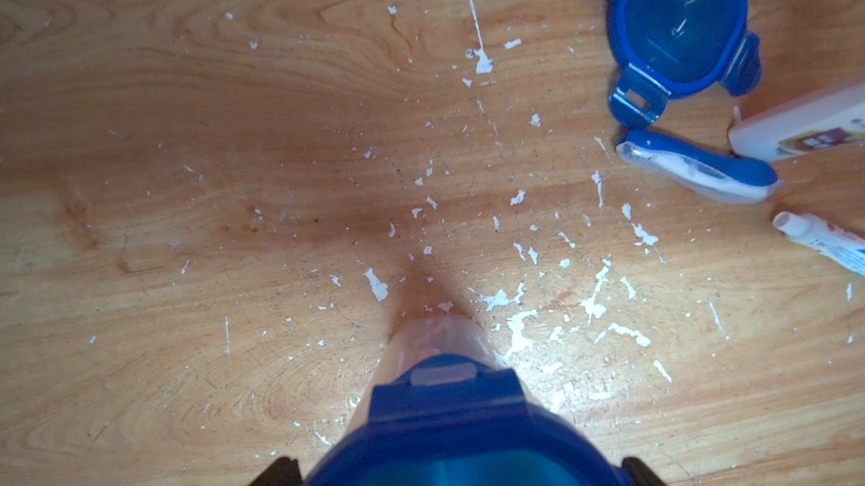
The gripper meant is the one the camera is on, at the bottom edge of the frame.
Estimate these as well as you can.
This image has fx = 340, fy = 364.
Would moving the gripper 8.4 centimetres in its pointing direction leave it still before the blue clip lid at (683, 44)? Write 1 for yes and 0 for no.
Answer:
1
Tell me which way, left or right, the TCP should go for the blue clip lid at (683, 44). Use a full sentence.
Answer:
In this image, the blue clip lid at (683, 44) sits on the gripper's right.
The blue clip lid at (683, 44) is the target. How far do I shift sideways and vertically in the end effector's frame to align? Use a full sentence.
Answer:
It's 13.5 centimetres right and 11.9 centimetres up in the gripper's frame.
